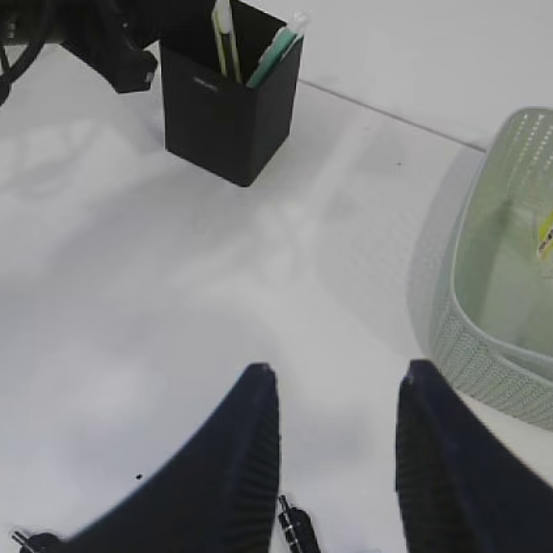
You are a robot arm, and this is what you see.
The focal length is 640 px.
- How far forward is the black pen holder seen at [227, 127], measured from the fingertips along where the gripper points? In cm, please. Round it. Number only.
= 35
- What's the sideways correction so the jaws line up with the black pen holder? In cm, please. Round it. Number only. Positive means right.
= -7
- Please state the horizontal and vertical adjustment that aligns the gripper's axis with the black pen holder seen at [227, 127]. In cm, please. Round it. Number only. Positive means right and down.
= [-7, 4]
